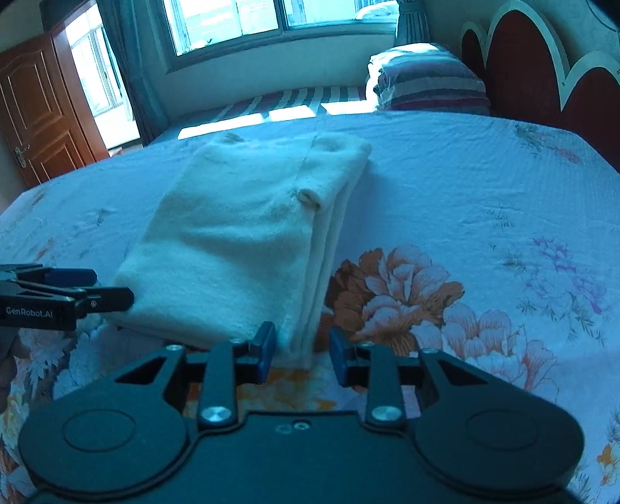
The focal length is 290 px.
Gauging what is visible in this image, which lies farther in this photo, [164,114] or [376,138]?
[164,114]

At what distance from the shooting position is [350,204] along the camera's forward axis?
271 mm

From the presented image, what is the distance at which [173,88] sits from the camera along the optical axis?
1.686 meters

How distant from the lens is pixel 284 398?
0.150m

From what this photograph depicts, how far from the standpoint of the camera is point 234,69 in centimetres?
159.9

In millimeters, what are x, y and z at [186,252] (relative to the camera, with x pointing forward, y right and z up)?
(217, -93, 9)

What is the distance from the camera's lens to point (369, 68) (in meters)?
1.289

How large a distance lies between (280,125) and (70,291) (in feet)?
1.432

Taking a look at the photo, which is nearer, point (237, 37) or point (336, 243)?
point (336, 243)

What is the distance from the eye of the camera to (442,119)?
410mm

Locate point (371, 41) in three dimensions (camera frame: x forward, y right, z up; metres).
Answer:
(1.384, 0.427, 1.401)

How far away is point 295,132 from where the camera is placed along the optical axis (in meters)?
0.434

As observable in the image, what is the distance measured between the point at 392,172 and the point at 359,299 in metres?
0.178

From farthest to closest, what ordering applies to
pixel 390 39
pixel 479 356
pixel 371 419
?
pixel 390 39 > pixel 479 356 > pixel 371 419

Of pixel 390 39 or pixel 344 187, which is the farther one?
pixel 390 39

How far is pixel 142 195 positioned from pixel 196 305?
291mm

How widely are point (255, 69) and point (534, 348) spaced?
2.049 m

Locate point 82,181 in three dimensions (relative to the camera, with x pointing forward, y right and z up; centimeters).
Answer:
(52.9, -53.7, 20.1)

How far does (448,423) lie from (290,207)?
181mm

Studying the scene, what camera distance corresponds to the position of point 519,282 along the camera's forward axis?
0.174 metres

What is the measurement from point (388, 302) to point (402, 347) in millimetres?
36

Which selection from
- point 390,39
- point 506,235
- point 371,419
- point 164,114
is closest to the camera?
point 371,419

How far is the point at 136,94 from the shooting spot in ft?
5.181
